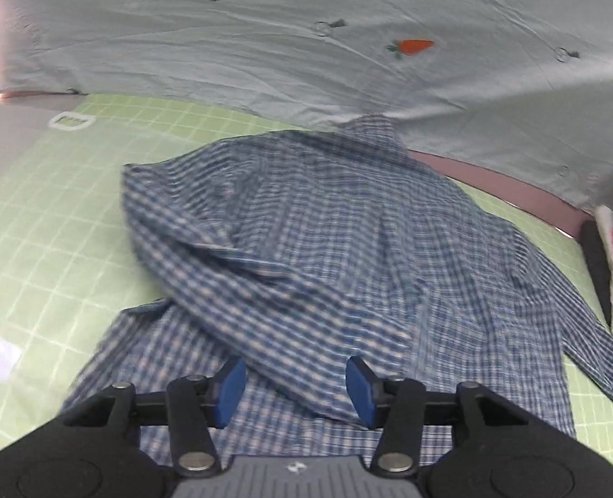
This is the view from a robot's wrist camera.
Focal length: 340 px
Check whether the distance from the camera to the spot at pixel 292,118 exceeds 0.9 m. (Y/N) N
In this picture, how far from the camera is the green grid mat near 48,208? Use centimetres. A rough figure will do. Approximately 30 cm.
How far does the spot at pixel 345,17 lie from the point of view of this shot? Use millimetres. Estimated at 426 mm.
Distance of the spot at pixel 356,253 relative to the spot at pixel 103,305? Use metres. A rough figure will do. Around 0.25 m.
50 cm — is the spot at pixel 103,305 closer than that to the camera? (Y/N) Y
